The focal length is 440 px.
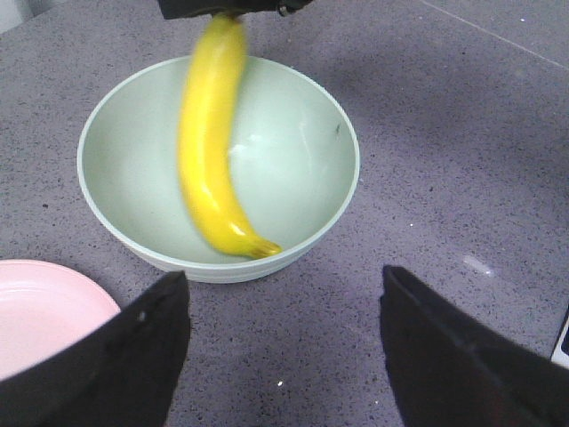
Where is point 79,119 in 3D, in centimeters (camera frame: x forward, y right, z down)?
(42.9, -19.9, -7.4)

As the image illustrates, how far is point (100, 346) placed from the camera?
0.246 ft

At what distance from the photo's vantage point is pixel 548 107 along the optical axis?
52.2 centimetres

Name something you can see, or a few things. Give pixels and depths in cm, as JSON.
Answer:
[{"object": "banana", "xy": [211, 147], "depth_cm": 33.1}]

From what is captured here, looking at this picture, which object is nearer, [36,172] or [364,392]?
[364,392]

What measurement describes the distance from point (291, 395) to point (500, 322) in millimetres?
183

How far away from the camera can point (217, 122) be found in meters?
0.338

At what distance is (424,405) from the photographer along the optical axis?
3.43 inches

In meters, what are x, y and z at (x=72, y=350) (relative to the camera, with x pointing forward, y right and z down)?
(0.074, -0.036, 0.026)

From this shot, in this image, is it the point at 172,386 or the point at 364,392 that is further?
the point at 364,392

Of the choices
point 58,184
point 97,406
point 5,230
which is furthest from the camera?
point 58,184

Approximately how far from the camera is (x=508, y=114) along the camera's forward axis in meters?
0.507

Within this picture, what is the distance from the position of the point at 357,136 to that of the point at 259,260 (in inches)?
9.35

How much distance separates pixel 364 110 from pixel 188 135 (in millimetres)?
228

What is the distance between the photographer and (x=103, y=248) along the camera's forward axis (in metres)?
0.355

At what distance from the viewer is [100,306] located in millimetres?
310

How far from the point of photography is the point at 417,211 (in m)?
0.415

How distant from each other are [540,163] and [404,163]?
0.493 ft
